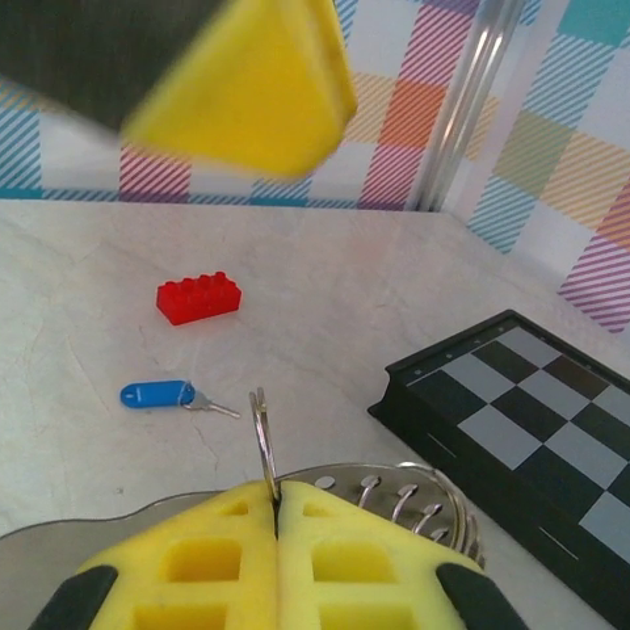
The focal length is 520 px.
Operator: Is the small red block positioned less than 200 millimetres from the arm's fingertips?
A. Yes
B. No
Robot: B
Operator: Am I, at my fingertips, closer than 300 millimetres to the blue key?
A. No
B. Yes
Robot: B
